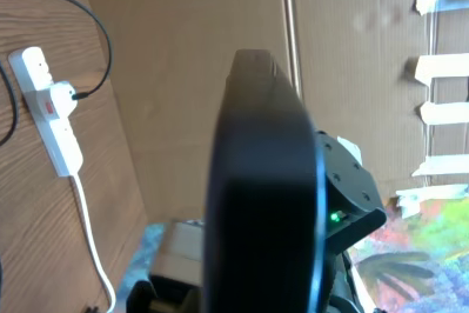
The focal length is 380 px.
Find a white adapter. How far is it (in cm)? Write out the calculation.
Pixel: (51, 104)
Edge pixels: (29, 47), (80, 167)
Size in pixels = sqrt((80 - 29)^2 + (167 - 47)^2) = 130 px
True size: about 20.6 cm
Depth = focal length * true size / size in pixels = 380 * 20.6 / 130 = 60.2 cm
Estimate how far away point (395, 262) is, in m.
1.103
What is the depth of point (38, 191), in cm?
57.5
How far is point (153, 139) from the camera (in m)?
0.981
